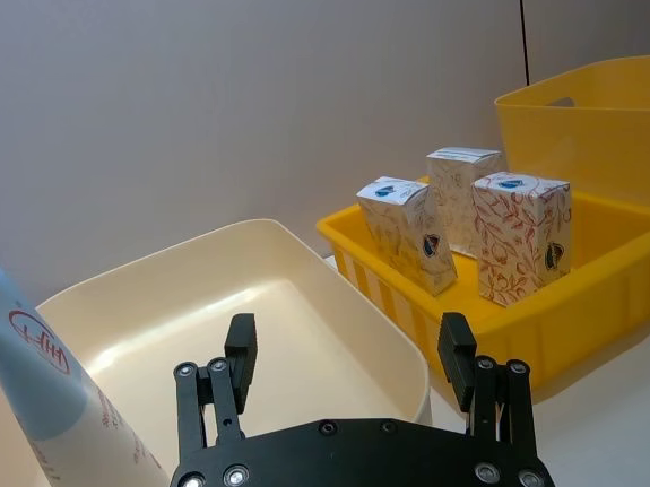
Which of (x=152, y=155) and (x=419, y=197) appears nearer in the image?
(x=419, y=197)

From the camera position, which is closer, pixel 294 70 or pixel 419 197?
pixel 419 197

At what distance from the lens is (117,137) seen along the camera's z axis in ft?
1.359

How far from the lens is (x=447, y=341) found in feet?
0.557

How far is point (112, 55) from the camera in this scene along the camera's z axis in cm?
39.3

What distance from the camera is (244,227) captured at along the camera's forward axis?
47.4 centimetres

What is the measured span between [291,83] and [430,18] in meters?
0.179

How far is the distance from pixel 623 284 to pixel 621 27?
1.698 ft

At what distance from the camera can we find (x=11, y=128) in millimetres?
382

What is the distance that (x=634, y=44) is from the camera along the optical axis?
0.623m

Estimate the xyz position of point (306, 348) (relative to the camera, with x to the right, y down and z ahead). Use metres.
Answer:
(-0.015, 0.089, 0.378)

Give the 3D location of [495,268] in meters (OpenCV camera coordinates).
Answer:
(0.133, 0.019, 0.342)

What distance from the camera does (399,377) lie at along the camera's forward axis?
26.1cm

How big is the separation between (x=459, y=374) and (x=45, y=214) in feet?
1.328

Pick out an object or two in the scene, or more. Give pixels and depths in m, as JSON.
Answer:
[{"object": "tube", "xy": [41, 390], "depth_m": 0.180}]

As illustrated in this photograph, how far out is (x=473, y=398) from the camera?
0.483 ft

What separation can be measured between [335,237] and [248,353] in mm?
242

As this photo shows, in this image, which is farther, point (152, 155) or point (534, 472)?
point (152, 155)
